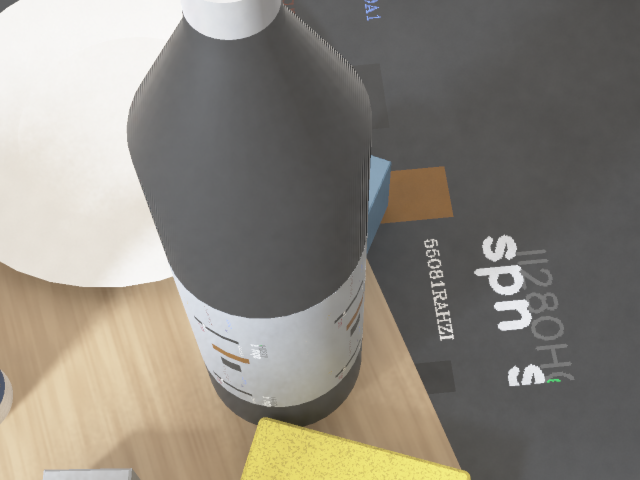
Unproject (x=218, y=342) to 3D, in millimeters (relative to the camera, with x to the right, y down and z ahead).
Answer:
(-46, 46, 435)

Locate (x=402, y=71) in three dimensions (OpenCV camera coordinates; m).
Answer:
(0.055, -0.112, 0.644)

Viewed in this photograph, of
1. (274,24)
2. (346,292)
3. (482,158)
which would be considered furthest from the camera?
(482,158)

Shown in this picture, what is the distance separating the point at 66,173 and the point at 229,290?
27.1 cm

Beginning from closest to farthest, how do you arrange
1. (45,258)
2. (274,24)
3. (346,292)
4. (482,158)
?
1. (274,24)
2. (346,292)
3. (45,258)
4. (482,158)

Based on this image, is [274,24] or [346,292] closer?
[274,24]

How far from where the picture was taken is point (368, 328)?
21.97 inches

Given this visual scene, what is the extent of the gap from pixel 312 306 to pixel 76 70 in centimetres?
32.6

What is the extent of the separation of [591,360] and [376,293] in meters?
0.128

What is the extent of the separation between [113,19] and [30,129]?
0.098 metres

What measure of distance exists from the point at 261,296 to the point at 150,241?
21.6cm

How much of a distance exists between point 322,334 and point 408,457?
102mm

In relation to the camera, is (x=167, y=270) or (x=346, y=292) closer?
(x=346, y=292)

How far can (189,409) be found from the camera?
0.538m

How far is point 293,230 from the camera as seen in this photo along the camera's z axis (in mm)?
333

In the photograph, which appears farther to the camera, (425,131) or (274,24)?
(425,131)

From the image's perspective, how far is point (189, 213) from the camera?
32.7 cm

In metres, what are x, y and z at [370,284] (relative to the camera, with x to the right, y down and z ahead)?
(0.030, 0.026, 0.571)

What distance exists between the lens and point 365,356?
0.550 m

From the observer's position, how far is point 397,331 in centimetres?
55.7

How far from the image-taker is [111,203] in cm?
59.6

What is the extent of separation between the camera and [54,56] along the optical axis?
0.648 meters

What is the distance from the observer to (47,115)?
2.059 feet
